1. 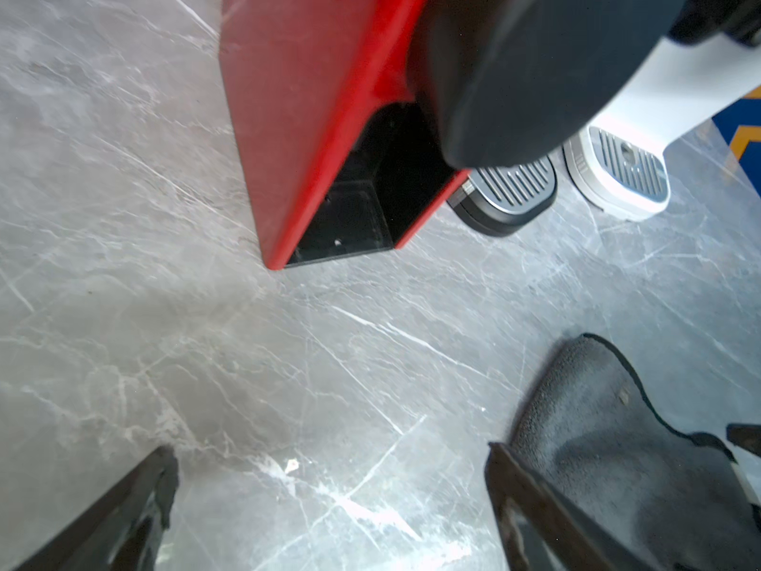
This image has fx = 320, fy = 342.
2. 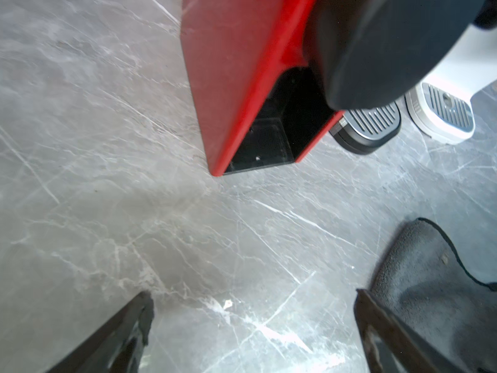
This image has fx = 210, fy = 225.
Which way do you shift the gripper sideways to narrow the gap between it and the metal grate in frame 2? right
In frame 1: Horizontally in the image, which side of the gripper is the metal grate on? right
